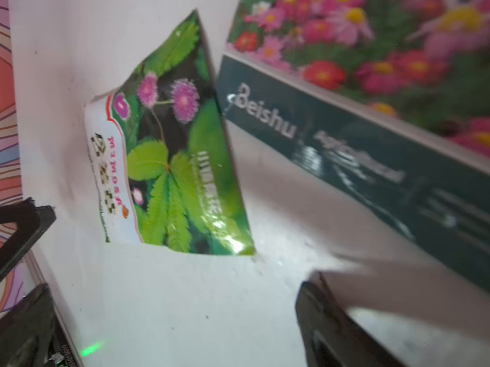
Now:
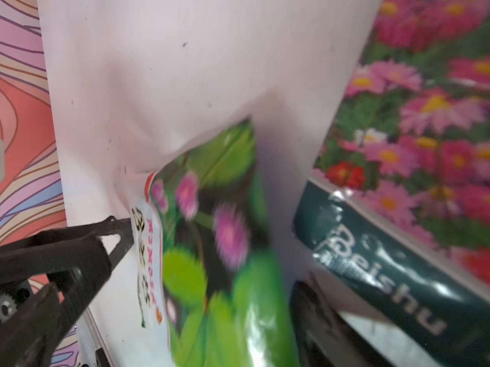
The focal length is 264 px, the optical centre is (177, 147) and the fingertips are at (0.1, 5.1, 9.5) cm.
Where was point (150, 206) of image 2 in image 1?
[112, 122]
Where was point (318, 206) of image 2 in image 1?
[229, 72]
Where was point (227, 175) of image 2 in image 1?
[180, 57]
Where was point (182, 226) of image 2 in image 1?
[144, 120]
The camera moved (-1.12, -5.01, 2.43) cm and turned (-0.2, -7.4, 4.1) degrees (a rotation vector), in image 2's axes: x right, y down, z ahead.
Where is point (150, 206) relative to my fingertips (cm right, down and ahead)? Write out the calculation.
Match in image 1: (112, 122)
Lens distortion: small, but non-square pixels can throw off triangulation
Depth ≈ 15.2 cm
Right of the camera ≈ -1.6 cm
Down from the camera ≈ 3.2 cm
Offset = (right, down, depth) - fingertips = (-1.6, 3.2, 15.2) - (0.1, 5.1, 9.5) = (-1.7, -1.9, 5.7) cm
Would the fingertips close on that exact spot? no
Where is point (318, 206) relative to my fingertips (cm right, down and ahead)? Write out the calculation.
Match in image 1: (229, 72)
Lens distortion: small
With the camera's turn undone = (229, 72) rotated by (0.2, 7.4, -4.1) degrees = (260, 64)
Disparity in y = 64 - 206 = -142 px
Pixels from centre = 64 - 147 = -83 px
Depth = (focal length × move down - pixels from centre × move ahead) / disparity = (264 × (-5.01) - (-83) × 2.43) / (-142) = (-1322.64 - (-201.69)) / (-142) = -1120.95 / (-142) = 7.9 cm
Right of the camera ≈ 4.2 cm
Down from the camera ≈ 1.6 cm
Offset = (right, down, depth) - fingertips = (4.2, 1.6, 7.9) - (0.1, 5.1, 9.5) = (4.1, -3.5, -1.6) cm
Would the fingertips close on that exact spot? no
